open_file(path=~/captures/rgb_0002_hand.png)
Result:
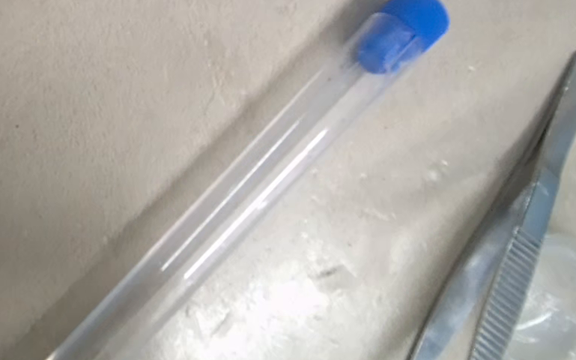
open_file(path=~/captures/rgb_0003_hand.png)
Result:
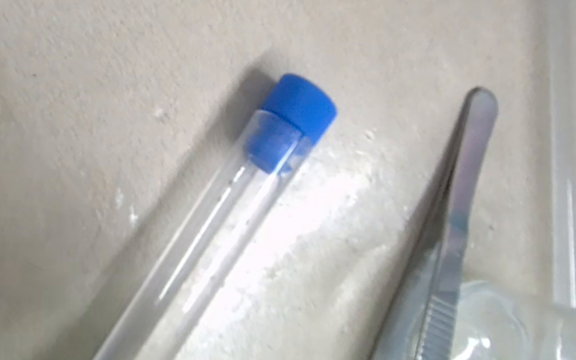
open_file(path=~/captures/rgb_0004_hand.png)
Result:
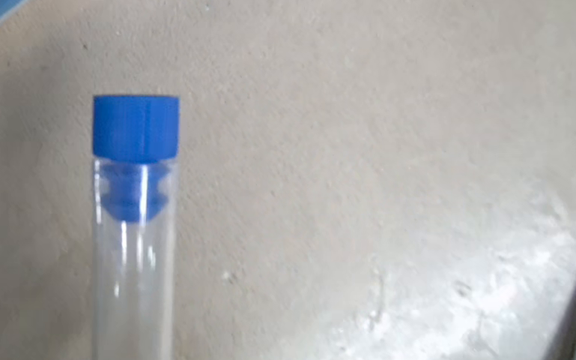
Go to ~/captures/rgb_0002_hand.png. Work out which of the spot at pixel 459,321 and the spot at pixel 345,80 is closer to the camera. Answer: The spot at pixel 345,80 sits closer.
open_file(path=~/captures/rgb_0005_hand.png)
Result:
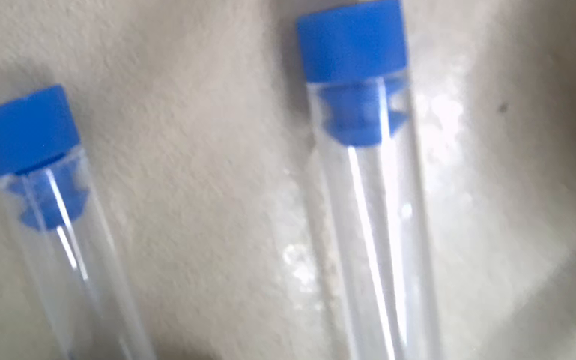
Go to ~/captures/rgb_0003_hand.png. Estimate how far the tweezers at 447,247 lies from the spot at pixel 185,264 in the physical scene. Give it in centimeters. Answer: Looks like 7.9 centimeters.
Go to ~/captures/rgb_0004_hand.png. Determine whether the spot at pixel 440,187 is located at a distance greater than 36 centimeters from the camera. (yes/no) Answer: no
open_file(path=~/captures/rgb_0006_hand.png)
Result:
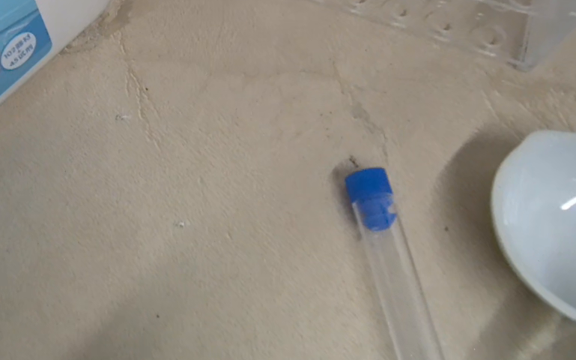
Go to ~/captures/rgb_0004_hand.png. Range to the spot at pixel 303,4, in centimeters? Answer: 14.0 centimeters or so.
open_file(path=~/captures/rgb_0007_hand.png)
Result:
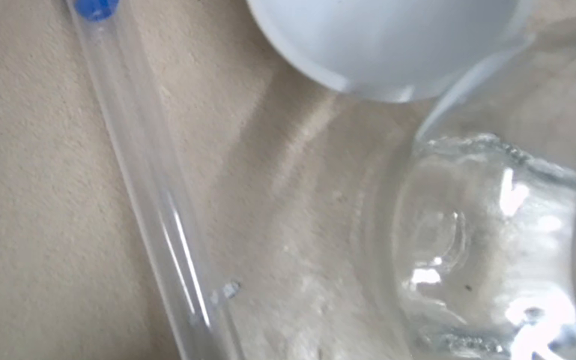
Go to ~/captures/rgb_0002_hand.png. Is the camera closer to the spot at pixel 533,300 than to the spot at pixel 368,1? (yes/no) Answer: no
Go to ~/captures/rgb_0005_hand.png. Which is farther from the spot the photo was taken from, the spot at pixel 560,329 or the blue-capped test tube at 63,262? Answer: Probably the spot at pixel 560,329.
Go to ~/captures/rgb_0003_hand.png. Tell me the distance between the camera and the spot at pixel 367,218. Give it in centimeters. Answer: It's 15.2 centimeters away.
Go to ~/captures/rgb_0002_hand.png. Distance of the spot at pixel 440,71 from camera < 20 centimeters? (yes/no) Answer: yes
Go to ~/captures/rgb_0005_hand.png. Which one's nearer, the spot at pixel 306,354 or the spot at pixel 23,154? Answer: The spot at pixel 23,154 is the nearer one.
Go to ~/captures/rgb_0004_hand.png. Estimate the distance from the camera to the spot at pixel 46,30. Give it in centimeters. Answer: The camera is 12.5 centimeters from the spot at pixel 46,30.
